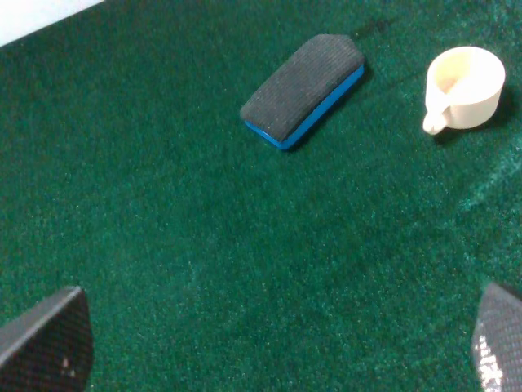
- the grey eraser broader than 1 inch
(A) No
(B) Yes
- (B)
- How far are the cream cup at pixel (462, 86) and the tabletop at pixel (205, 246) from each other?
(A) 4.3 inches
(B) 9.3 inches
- (B)
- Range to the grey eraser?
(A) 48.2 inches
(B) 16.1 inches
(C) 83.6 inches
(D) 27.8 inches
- (B)
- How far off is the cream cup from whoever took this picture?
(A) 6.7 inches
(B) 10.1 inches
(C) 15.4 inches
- (C)
